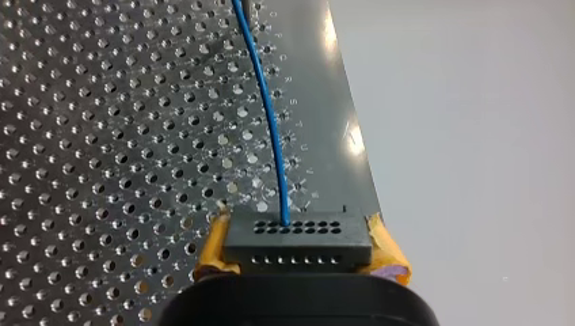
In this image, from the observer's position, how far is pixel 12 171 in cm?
31.3

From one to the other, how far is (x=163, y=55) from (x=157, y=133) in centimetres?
6.7

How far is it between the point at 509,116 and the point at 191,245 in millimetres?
290

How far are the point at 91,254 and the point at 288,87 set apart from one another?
0.201 m

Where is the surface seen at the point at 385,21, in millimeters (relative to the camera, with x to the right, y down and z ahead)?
(85, -136, 363)

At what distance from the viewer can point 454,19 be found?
0.369 metres

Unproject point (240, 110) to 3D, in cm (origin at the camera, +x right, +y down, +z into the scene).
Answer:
(-4.0, -5.2, 33.5)

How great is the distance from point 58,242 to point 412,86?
31.0 cm

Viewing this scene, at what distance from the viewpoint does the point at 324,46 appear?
13.74 inches

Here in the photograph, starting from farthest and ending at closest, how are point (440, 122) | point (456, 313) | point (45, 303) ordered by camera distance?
point (440, 122)
point (456, 313)
point (45, 303)

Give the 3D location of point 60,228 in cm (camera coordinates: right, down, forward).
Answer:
(-17.2, 4.1, 30.8)

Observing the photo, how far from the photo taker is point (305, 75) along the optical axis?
343 millimetres

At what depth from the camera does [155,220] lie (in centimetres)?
31.3

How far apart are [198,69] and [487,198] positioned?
26.4 centimetres

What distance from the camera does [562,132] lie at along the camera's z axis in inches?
14.13

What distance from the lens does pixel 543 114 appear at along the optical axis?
36.0 cm

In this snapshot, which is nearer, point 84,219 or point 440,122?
point 84,219

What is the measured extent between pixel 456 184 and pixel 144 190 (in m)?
0.255

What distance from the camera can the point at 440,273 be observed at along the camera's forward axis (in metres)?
0.333

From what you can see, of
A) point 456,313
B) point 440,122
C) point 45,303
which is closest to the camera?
point 45,303

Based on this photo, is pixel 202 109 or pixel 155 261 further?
pixel 202 109

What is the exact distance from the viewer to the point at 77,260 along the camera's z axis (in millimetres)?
304
